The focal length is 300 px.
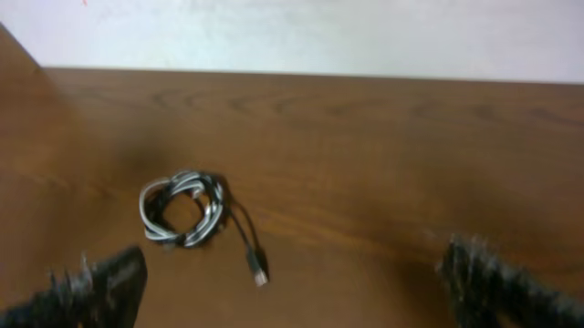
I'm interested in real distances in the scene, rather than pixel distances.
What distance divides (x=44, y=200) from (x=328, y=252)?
0.482 metres

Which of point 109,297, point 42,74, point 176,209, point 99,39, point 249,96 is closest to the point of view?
point 109,297

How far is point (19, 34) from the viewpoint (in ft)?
2.550

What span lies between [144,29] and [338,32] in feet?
1.384

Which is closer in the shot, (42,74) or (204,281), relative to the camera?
(204,281)

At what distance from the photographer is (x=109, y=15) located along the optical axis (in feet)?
2.079

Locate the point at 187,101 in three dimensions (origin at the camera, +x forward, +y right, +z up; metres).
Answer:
(0.607, -0.209, 0.126)

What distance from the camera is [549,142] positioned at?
1.298ft

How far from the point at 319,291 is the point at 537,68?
474mm

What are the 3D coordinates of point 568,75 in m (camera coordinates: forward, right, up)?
(0.450, 0.427, 0.134)

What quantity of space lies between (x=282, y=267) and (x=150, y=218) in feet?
0.658

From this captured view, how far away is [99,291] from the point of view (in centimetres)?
7.2

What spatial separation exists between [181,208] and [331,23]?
1.269ft

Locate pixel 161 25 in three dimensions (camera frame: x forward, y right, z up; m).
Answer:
(0.612, -0.265, 0.285)

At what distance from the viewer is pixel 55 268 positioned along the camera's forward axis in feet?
1.327

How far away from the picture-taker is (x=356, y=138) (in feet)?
1.515

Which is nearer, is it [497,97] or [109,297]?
[109,297]

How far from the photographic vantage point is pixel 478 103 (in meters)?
0.463

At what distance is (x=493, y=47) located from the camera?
1.486ft

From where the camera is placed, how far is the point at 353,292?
319 mm

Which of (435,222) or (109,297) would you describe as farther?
(435,222)

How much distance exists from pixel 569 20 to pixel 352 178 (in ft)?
1.189

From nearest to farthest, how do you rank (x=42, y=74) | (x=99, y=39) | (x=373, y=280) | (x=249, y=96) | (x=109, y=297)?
(x=109, y=297) → (x=373, y=280) → (x=249, y=96) → (x=99, y=39) → (x=42, y=74)
